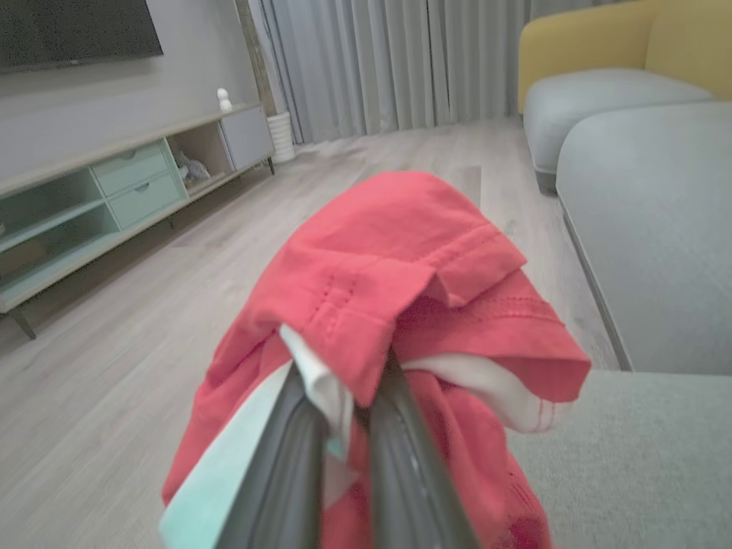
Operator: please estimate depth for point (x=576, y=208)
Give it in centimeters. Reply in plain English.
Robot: In camera coordinates, point (x=576, y=208) has a depth of 107.2 cm.
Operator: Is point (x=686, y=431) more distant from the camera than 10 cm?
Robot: Yep
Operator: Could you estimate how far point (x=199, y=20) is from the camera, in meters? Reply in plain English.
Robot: Along the camera's viewing axis, point (x=199, y=20) is 2.508 m out.
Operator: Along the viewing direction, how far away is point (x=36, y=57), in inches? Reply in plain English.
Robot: In this image, the depth of point (x=36, y=57) is roughly 57.9 in.
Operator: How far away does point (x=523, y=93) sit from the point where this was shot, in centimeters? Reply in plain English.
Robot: In camera coordinates, point (x=523, y=93) has a depth of 259.5 cm.
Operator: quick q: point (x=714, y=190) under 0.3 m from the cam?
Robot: Nope
